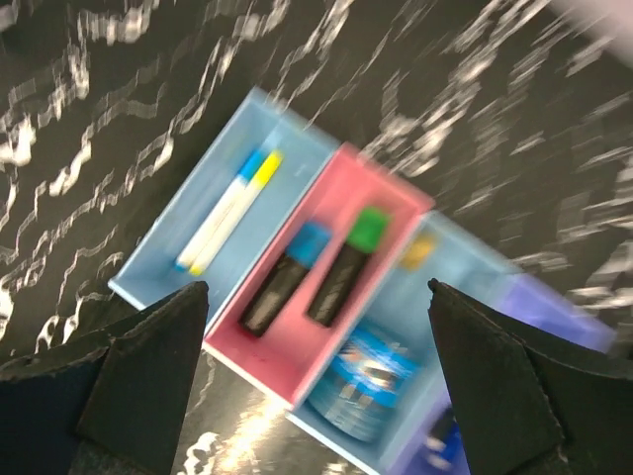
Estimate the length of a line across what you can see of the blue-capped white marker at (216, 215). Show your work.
Real size: about 12.2 cm
Edges: (178, 270), (261, 153)
Apparent size = sqrt((261 - 178)^2 + (270 - 153)^2) = 143 px
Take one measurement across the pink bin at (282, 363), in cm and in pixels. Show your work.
Real size: about 17.2 cm
Edges: (246, 378), (389, 175)
Apparent size = sqrt((389 - 246)^2 + (378 - 175)^2) = 248 px
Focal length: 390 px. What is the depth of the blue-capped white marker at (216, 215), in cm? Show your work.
Distance from the camera = focal length * real size / apparent size = 390 * 12.2 / 143 = 33.3 cm
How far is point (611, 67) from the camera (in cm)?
35.4
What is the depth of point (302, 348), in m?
0.329
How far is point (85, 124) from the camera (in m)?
0.348
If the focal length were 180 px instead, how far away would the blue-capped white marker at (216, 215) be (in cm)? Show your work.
Distance from the camera = focal length * real size / apparent size = 180 * 12.2 / 143 = 15.4 cm
